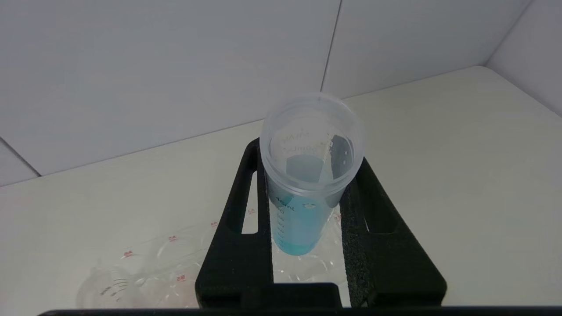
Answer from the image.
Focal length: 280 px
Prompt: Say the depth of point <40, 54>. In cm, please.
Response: Around 25.4 cm

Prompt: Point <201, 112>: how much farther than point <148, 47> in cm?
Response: Around 9.2 cm

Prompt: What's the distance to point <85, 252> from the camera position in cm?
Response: Around 30.6 cm

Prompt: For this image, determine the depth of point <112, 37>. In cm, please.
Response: Around 26.7 cm

